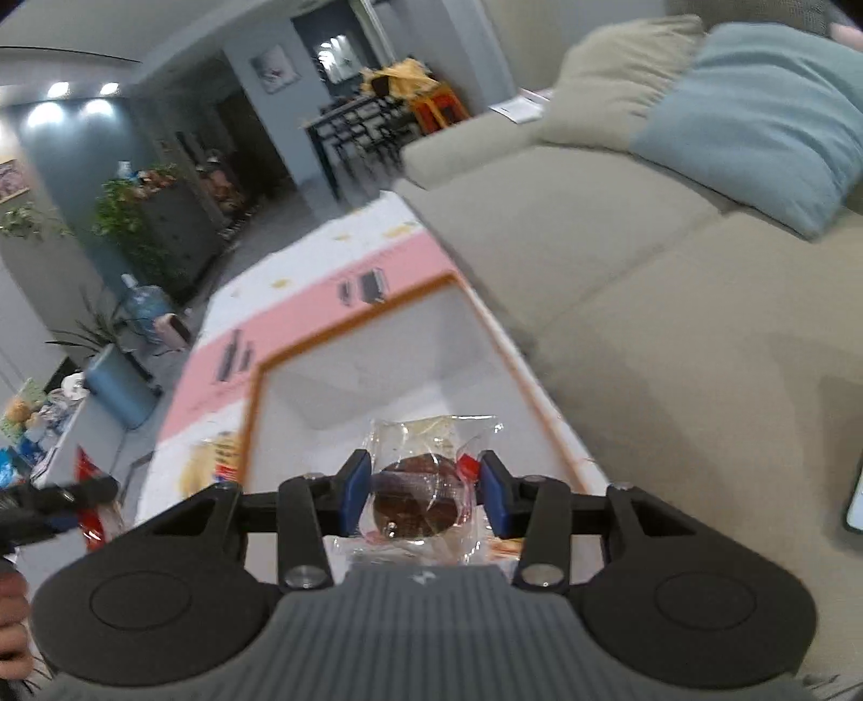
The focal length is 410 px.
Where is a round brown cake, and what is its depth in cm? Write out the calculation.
Position in the image: (415, 502)
Edge pixels: (412, 456), (423, 537)
Apparent span = √((423 − 412)² + (537 − 456)²) = 82 px
Real span ≈ 2.6 cm
Distance from the camera = focal length × real span ÷ apparent span = 410 × 2.6 ÷ 82 = 13.0 cm
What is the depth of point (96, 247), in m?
2.060
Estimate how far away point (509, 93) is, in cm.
217.3
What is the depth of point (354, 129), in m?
3.733
